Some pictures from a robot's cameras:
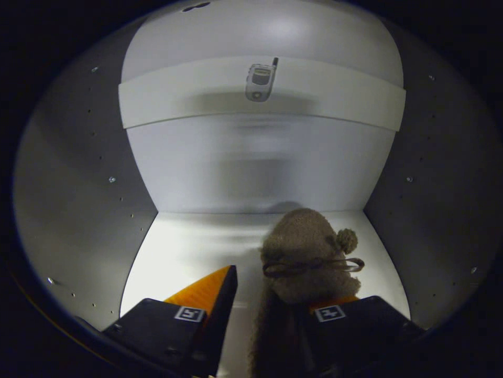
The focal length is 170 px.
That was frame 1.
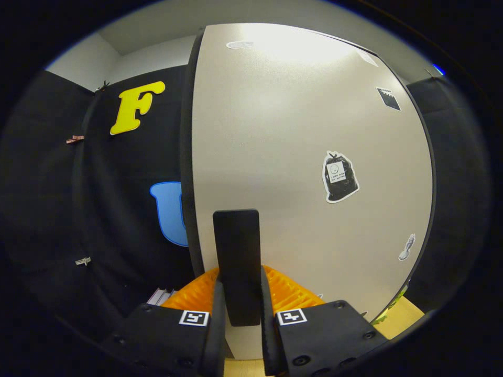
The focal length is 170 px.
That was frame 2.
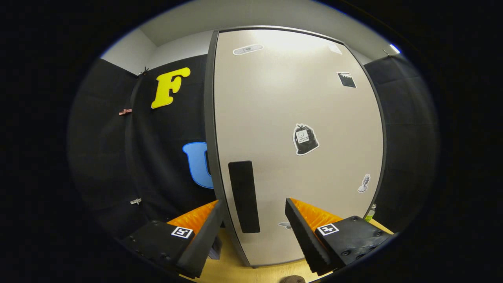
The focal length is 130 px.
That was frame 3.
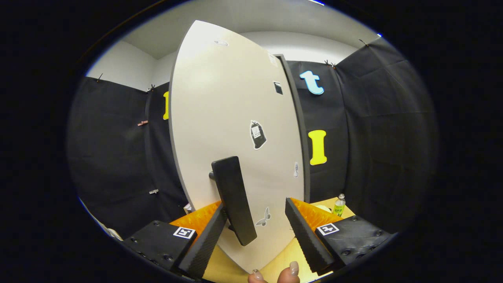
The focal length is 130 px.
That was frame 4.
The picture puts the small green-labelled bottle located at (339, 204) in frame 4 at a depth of 49.9 cm.
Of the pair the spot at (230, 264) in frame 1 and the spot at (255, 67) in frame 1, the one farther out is the spot at (230, 264) in frame 1.
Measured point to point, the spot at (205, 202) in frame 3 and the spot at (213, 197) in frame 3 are 7.0 cm apart.
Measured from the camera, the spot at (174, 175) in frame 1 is 19.1 cm away.
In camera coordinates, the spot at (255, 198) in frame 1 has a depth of 21.6 cm.
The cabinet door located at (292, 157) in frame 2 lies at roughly 15.9 cm from the camera.
